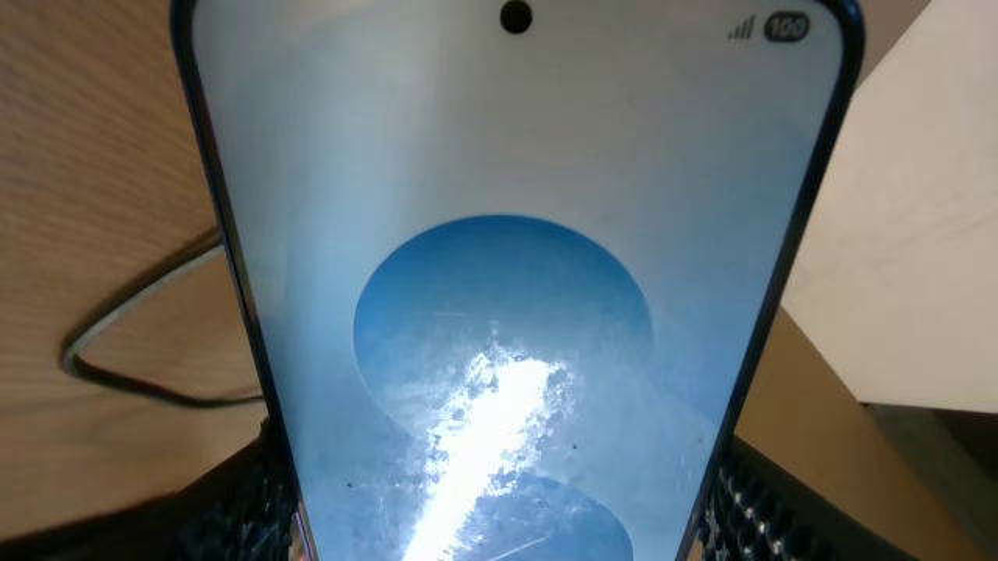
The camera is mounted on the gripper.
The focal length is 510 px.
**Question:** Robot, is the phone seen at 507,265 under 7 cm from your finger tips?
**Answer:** yes

